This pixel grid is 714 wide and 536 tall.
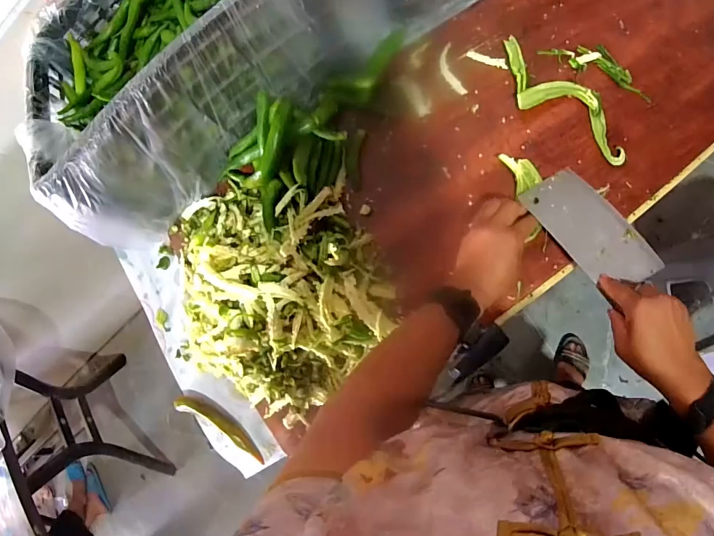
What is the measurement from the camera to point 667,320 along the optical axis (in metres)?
0.332

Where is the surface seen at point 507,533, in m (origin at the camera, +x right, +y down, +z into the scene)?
(0.072, 0.138, 0.191)

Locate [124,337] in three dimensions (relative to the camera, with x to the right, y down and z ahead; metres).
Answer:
(-0.899, 0.267, 1.537)

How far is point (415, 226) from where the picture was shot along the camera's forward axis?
0.565 metres

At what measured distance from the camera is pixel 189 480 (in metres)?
1.401

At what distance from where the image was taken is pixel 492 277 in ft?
1.507

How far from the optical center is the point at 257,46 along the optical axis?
1.556ft

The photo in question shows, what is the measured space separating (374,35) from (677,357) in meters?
0.569

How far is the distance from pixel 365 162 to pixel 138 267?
423 millimetres

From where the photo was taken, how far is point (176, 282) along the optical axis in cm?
66.6

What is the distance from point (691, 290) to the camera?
1.065 meters

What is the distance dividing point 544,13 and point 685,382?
1.787ft

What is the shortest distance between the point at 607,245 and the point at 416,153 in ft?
0.885

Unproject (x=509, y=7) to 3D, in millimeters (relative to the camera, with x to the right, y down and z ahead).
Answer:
(216, -393, 559)

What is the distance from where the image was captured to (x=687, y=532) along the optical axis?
6.61 inches

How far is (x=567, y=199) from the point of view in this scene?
1.633ft
